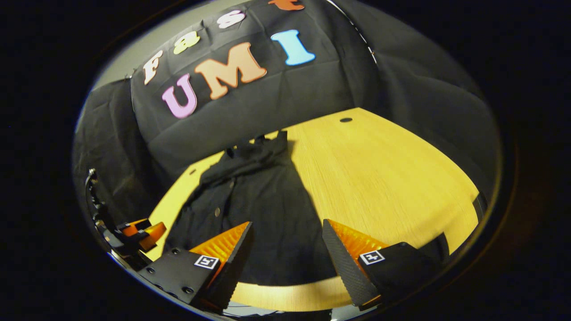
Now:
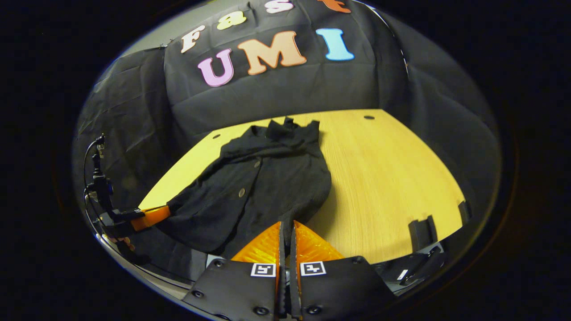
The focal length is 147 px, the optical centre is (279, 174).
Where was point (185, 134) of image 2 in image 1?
[166, 171]
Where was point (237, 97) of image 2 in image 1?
[205, 125]
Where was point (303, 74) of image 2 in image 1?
[266, 87]
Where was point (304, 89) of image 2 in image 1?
[271, 104]
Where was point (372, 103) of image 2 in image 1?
[346, 103]
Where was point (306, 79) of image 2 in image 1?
[270, 92]
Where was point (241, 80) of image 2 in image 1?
[206, 106]
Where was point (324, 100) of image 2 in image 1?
[294, 111]
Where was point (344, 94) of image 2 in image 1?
[314, 100]
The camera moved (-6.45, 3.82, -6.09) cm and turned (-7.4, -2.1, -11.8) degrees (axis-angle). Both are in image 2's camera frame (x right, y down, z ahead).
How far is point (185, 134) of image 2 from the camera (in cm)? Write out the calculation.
In image 1: (166, 171)
Lens distortion: too large to triangulate
Depth by eye ~ 106.1 cm
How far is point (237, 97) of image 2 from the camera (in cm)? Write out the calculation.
In image 1: (205, 125)
Lens distortion: too large to triangulate
Depth by eye ~ 79.5 cm
